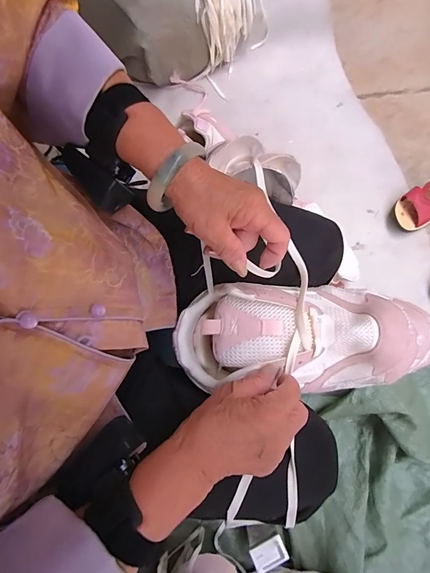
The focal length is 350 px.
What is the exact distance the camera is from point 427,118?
855 millimetres

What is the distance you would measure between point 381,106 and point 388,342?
80.2 cm

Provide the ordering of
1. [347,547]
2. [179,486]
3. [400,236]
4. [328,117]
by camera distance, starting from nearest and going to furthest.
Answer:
[179,486], [347,547], [400,236], [328,117]

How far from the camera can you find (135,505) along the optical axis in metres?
0.246

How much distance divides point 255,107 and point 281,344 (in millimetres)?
781

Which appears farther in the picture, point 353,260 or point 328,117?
point 328,117

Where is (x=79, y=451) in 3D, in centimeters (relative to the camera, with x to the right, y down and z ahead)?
(-11.3, 13.8, 29.8)

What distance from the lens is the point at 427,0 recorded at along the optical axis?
937mm

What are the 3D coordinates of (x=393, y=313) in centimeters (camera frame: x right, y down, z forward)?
(18.1, 2.7, 34.3)

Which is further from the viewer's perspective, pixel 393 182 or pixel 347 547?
pixel 393 182

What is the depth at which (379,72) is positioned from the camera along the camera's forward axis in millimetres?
888

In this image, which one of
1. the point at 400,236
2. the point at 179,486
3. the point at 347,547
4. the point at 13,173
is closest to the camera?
the point at 13,173

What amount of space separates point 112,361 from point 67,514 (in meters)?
0.107

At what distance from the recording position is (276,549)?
551mm

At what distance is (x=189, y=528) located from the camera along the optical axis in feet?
2.328

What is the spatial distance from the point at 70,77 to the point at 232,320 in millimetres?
249

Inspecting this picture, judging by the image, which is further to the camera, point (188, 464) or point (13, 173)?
point (188, 464)

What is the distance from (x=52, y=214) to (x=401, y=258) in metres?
0.765

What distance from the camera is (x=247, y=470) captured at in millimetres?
288

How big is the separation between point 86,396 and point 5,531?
9.4 centimetres

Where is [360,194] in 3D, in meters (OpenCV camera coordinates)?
(0.361, -0.229, 0.838)

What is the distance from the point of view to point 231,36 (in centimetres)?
83.6

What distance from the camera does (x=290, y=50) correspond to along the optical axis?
919 millimetres
